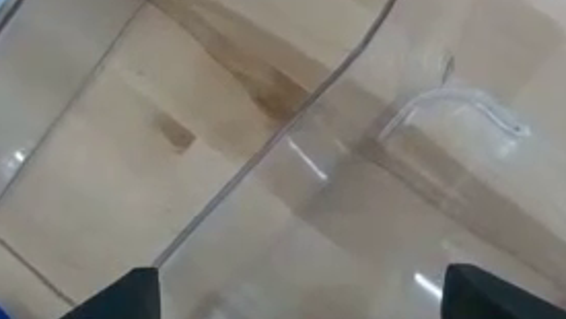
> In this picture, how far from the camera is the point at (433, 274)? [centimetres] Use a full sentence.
The range from the camera to the point at (433, 274) is 26.5 cm.
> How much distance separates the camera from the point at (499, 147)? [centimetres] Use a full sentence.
Measured from the camera, the point at (499, 147) is 27.6 cm away.
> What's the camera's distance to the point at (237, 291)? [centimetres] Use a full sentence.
Measured from the camera, the point at (237, 291) is 26.8 cm away.
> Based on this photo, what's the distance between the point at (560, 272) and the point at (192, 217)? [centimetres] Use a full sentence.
The point at (192, 217) lies at a distance from the point at (560, 272) of about 14.7 cm.
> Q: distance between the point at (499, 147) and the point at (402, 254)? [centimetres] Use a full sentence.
From the point at (499, 147) to the point at (402, 254) it is 5.9 cm.
